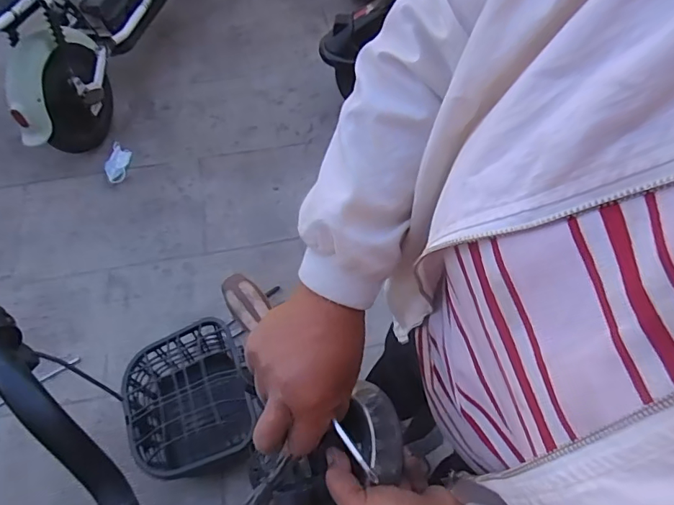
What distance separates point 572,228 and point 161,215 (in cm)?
157.6

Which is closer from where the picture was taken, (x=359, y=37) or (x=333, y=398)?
(x=333, y=398)

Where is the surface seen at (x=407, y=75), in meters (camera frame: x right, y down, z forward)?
(0.045, -0.115, 0.309)

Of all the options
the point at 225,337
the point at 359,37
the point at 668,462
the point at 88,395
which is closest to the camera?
the point at 668,462

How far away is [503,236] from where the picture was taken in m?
0.22

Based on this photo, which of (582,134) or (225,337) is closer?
(582,134)

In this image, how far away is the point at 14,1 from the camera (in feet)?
4.37

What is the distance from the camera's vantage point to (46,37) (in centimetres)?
149.4

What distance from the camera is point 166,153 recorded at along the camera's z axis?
1748 mm

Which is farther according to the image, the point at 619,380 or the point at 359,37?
the point at 359,37

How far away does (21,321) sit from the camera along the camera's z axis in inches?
53.49

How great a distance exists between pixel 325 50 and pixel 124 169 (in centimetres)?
81.6

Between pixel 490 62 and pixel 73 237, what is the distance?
1654mm

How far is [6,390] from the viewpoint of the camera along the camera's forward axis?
12.72 inches

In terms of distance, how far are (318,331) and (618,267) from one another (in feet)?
0.68

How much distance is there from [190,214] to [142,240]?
17.5 cm

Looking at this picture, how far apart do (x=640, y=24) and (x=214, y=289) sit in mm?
1382

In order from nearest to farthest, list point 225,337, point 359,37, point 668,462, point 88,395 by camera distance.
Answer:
point 668,462 → point 225,337 → point 88,395 → point 359,37

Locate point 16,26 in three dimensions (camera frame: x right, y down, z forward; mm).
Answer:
(-960, -680, 1432)

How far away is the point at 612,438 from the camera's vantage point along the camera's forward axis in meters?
0.19

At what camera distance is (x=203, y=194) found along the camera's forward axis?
1644mm

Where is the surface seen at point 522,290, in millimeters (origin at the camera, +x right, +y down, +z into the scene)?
(85, 17, 219)

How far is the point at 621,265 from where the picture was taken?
0.19 metres
